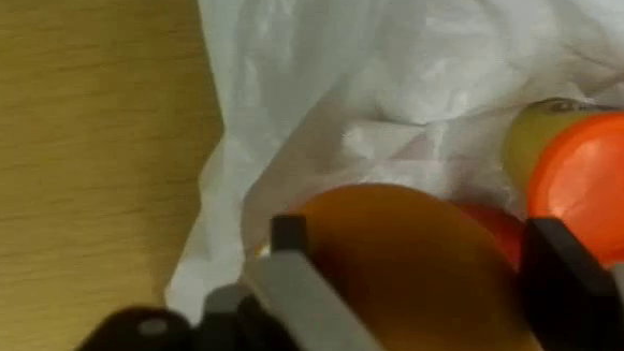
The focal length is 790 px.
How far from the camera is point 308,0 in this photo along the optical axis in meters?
0.203

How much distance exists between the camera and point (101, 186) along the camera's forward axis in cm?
29.0

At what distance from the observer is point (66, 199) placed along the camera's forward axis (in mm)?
291

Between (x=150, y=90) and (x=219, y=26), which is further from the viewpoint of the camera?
(x=150, y=90)

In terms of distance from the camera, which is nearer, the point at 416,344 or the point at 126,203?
the point at 416,344

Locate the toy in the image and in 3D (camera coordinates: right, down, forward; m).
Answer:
(409,302), at (0.018, 0.024, 0.150)

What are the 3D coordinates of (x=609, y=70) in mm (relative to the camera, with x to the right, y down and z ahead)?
(99, -35, 268)

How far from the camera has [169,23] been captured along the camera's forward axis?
0.888 feet

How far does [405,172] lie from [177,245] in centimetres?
9.1

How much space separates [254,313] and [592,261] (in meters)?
0.066

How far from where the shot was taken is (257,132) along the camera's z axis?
0.208m

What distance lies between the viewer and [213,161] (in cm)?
23.1

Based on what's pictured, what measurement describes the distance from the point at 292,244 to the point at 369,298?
0.018 metres

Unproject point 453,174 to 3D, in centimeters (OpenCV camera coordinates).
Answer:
(5.2, -0.1, 29.6)

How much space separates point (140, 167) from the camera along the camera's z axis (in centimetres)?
28.8

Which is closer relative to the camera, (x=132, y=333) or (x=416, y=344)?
(x=132, y=333)

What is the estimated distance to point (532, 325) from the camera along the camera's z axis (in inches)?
6.51

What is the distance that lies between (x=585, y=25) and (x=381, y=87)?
68mm

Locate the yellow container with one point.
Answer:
(539, 142)
